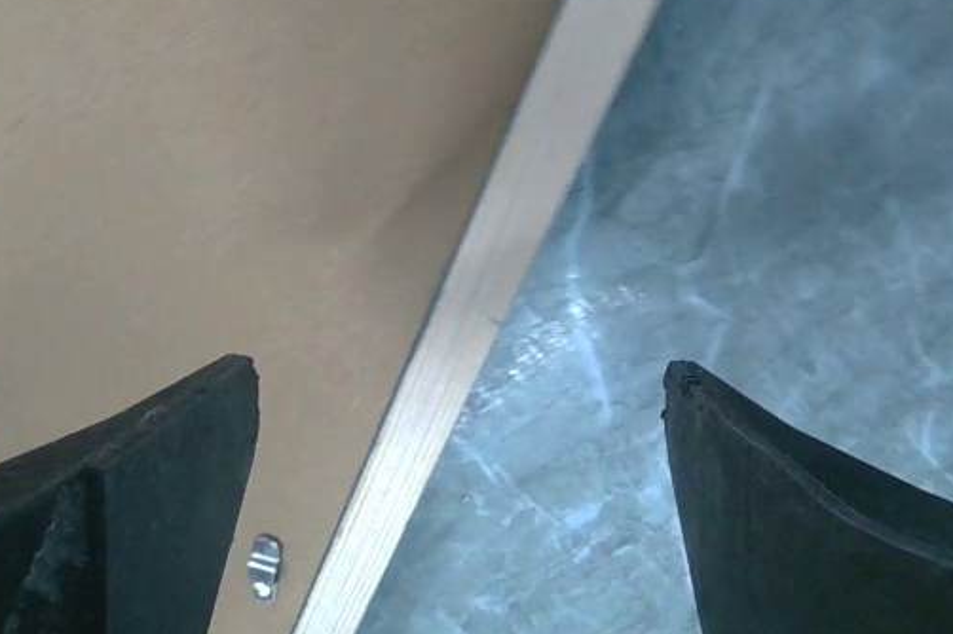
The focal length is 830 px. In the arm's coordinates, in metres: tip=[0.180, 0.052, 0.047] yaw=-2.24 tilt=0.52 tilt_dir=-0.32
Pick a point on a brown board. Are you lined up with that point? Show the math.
Brown board: pixel (103, 61)
Where the gripper would land: (484, 321)
Gap right in the picture ≈ -0.087 m
Gap up in the picture ≈ 0.050 m
Picture right, in the arm's axes = (cos(yaw), sin(yaw)) = (cos(-2.24), sin(-2.24)) = (-0.620, -0.784)
Picture up, in the arm's axes = (-sin(yaw), cos(yaw)) = (0.784, -0.620)
Move = gap right × picture right + gap up × picture up = -0.087 × (-0.620, -0.784) + 0.050 × (0.784, -0.620) = (0.093, 0.037) m
New position = tip + move = (0.180, 0.052) + (0.093, 0.037) = (0.273, 0.089) m
Length of the move = √(0.093² + 0.037²) = 0.100 m
Lined up (within 0.02 m)? 0.100 ≥ 0.02, so no
